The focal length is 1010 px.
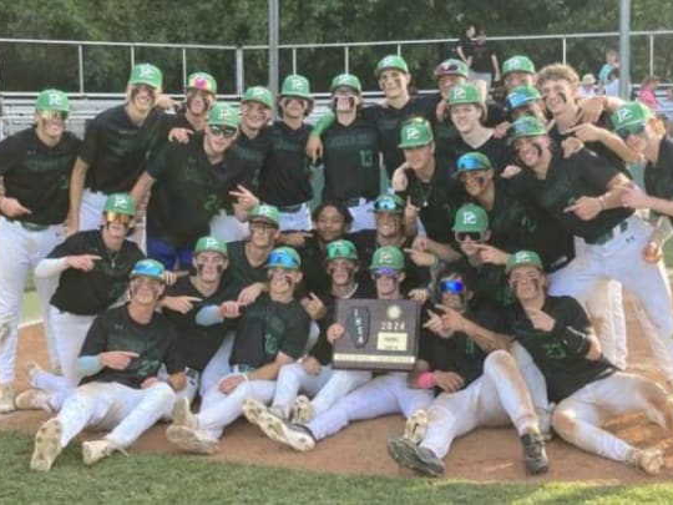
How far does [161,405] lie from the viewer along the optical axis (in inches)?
246

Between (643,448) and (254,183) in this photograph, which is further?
(254,183)

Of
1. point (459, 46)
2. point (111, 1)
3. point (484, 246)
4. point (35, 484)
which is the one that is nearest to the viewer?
point (35, 484)

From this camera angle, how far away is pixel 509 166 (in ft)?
22.4

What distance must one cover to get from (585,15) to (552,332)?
26049mm

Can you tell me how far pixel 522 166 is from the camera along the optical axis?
6.62 m

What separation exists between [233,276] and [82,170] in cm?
135

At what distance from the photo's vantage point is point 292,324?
686 centimetres

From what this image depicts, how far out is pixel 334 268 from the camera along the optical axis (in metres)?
7.04

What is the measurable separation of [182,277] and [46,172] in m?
1.22

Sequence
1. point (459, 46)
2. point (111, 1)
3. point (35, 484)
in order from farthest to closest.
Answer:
1. point (111, 1)
2. point (459, 46)
3. point (35, 484)

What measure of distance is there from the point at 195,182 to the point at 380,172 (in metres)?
1.56

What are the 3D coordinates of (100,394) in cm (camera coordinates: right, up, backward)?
(-145, -87, -619)

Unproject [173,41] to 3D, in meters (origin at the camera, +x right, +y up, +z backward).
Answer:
(-4.87, 6.31, -30.27)

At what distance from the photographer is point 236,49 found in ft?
79.5

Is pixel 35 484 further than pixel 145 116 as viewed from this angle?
No

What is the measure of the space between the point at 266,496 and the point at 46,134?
3.28m

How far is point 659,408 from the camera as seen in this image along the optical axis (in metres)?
6.16

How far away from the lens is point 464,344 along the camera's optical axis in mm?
6609

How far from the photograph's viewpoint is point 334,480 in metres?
5.50

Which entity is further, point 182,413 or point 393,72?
point 393,72

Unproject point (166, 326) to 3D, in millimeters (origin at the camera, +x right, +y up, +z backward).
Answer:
(-1123, -485, -6668)

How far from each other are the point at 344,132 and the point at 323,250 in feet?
3.20
